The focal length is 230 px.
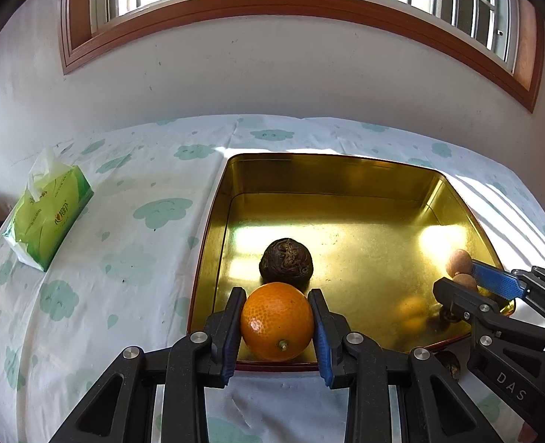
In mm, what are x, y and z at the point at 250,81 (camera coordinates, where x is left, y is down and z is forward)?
(52, -329, 461)

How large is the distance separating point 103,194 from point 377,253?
0.337 m

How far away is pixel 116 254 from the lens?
0.600 feet

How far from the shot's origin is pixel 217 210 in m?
0.166

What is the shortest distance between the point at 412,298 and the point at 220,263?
16.2cm

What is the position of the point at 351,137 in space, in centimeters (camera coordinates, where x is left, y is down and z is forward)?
(-13.1, -14.1, 34.7)

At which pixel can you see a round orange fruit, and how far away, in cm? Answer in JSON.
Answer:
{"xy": [276, 320], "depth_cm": 8.6}

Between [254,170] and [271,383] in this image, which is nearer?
[271,383]

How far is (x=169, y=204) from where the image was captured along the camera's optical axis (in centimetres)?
23.1

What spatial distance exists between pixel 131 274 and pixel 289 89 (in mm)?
493

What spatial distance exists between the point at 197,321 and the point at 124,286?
0.102 meters

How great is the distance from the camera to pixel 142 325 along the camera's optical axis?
13.8 cm

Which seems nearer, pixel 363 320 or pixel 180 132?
pixel 363 320

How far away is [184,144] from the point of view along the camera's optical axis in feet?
1.077

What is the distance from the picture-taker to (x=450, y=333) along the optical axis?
12.9 centimetres

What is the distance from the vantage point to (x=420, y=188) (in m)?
0.225

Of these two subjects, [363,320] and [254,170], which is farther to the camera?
[254,170]

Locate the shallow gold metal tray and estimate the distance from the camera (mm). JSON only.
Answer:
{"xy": [327, 177], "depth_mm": 224}

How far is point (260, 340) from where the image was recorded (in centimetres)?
8.5
